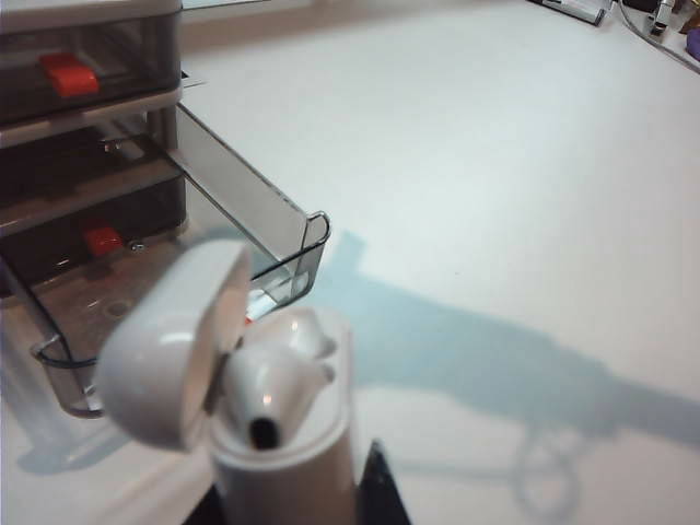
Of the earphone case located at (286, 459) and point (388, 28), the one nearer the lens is the earphone case located at (286, 459).
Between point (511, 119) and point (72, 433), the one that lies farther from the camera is point (511, 119).
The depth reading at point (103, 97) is twenty-four centimetres.
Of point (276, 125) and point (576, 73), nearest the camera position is point (276, 125).
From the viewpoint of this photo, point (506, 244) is forty-one centimetres away.
